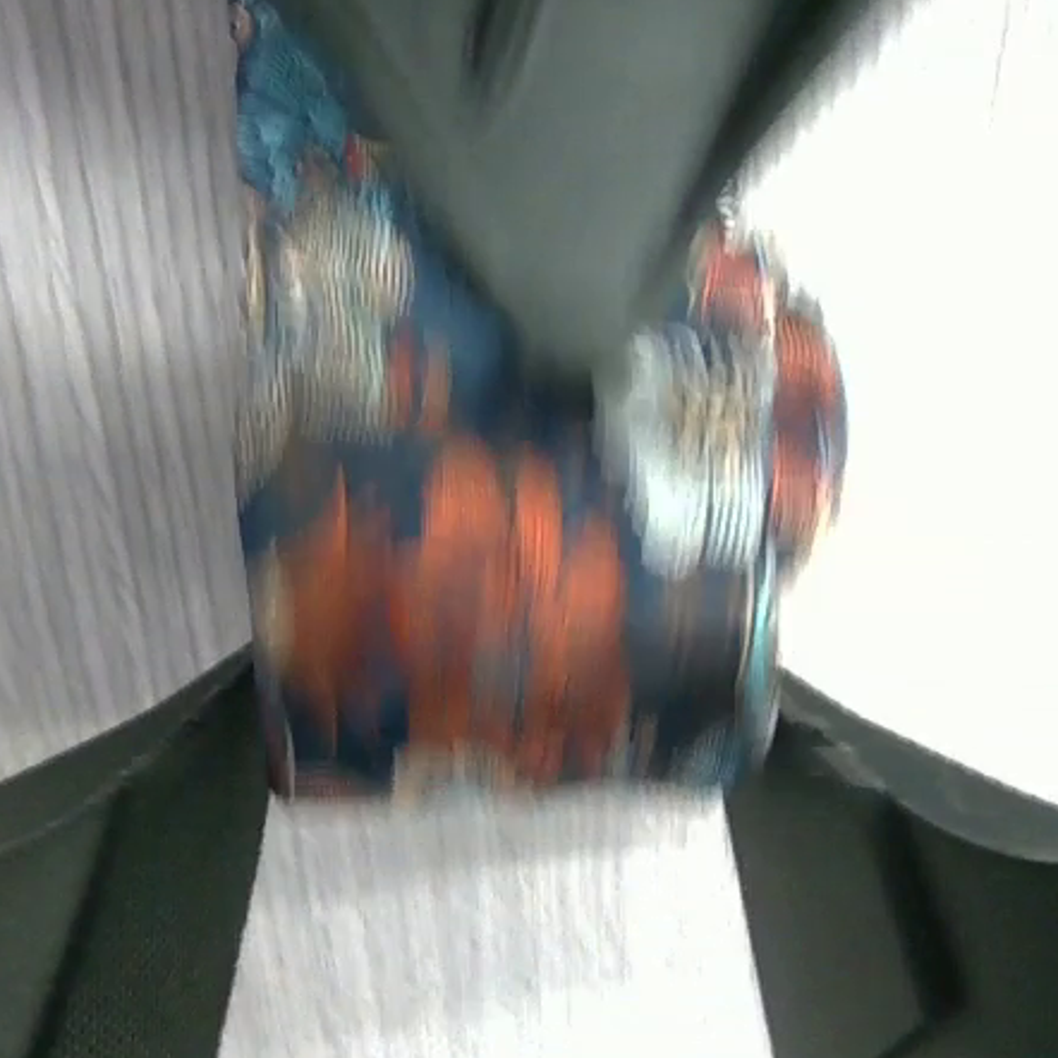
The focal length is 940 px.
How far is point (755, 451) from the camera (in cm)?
9.5
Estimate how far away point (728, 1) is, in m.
0.068
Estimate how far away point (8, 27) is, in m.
0.116
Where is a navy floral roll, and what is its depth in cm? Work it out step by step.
Position in the image: (515, 582)
Edge pixels: (248, 387), (839, 378)
Size in pixels = √((839 − 248)² + (387 − 378)²) = 591 px
Real size ≈ 6.1 cm
Depth = focal length × real size ÷ size in pixels = 940 × 6.1 ÷ 591 = 9.7 cm
